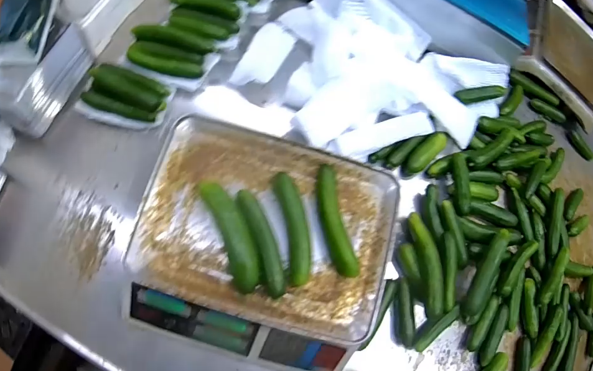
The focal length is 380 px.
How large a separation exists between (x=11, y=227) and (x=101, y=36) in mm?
398

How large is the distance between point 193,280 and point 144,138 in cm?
29.8

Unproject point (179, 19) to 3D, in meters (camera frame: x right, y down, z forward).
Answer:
(-0.218, -0.327, 0.668)

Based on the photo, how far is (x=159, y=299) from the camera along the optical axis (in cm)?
46.8

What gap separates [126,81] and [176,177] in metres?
0.224

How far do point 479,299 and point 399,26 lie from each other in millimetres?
532

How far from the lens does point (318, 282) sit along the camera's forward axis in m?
0.480

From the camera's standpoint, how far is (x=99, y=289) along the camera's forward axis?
1.708ft

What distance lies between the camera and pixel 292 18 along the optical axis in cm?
73.2

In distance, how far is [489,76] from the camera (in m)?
0.700

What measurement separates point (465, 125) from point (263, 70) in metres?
0.393

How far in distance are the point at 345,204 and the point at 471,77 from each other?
1.397 feet

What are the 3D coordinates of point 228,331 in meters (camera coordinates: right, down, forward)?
(-0.089, 0.199, 0.487)

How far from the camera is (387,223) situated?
0.512 metres

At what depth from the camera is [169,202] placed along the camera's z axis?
479mm

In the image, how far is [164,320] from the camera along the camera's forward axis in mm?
489

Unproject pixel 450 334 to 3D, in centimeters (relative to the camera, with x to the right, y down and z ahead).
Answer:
(28.3, 25.6, 60.2)

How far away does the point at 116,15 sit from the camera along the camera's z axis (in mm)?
637
